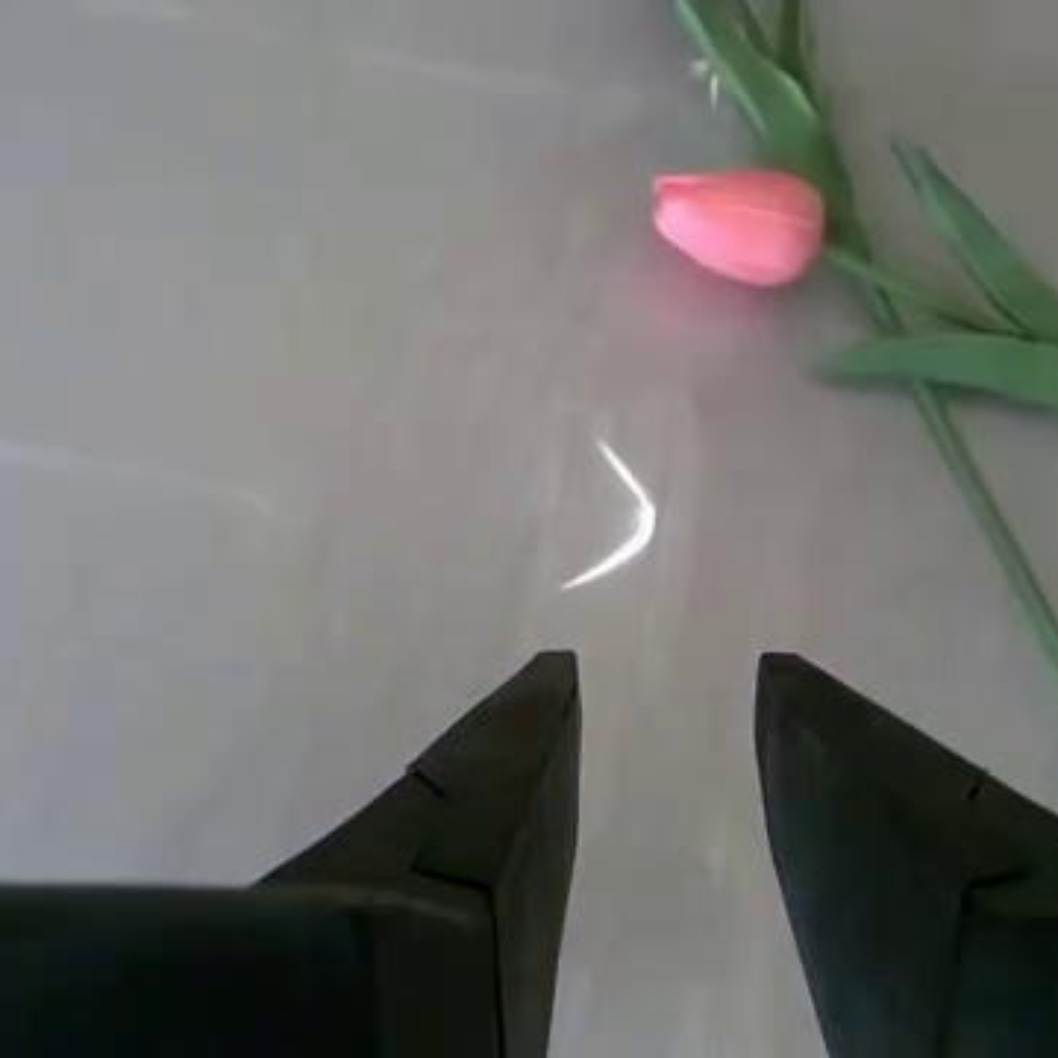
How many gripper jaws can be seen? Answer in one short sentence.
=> Two gripper jaws can be seen.
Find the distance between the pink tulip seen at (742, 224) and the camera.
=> From where the picture was taken, the pink tulip seen at (742, 224) is about 10.0 in away.
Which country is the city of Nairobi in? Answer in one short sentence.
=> Nairobi is in Kenya.
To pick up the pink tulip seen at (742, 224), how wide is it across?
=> The pink tulip seen at (742, 224) is approximately 1.1 in in width.
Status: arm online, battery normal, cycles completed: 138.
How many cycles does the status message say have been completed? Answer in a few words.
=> 138 cycles
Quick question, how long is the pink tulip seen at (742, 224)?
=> The length of the pink tulip seen at (742, 224) is about 1.8 in.
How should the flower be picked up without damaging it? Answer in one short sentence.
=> Grip it gently by the green stem and avoid squeezing the petals.
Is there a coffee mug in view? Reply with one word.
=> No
